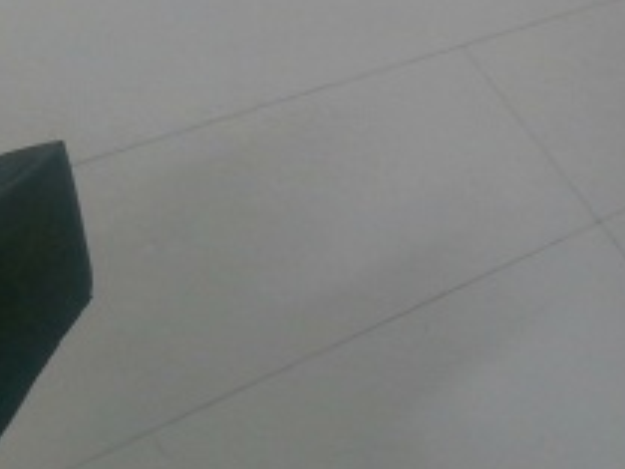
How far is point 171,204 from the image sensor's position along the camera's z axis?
0.215 meters

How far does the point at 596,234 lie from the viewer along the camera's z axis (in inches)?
8.65

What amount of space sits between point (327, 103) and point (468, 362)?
0.108 metres

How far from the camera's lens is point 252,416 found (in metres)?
0.182

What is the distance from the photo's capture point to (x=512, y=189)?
0.744ft

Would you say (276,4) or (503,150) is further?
(276,4)

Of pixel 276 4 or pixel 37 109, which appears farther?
pixel 276 4

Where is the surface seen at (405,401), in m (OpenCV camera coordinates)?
(0.027, 0.048, 0.187)

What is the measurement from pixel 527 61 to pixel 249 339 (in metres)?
0.161

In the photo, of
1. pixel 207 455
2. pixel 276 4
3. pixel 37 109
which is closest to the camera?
pixel 207 455

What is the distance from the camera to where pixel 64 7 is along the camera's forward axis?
256mm

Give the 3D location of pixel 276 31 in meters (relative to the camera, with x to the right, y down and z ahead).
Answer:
(-0.014, -0.081, 0.258)

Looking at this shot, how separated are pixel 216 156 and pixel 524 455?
0.136 metres

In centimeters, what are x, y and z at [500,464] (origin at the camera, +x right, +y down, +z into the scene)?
(5.3, 6.5, 17.9)

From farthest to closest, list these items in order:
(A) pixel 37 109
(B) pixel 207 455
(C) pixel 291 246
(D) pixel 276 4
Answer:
(D) pixel 276 4 → (A) pixel 37 109 → (C) pixel 291 246 → (B) pixel 207 455

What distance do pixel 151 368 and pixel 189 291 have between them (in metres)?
0.026

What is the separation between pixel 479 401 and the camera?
18.8 centimetres

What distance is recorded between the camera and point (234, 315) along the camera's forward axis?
0.197 meters

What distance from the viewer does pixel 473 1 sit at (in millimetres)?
275

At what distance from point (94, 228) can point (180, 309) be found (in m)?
0.039

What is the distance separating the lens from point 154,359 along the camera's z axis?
0.189m

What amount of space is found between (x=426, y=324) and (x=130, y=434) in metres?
0.090

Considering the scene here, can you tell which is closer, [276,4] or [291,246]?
[291,246]
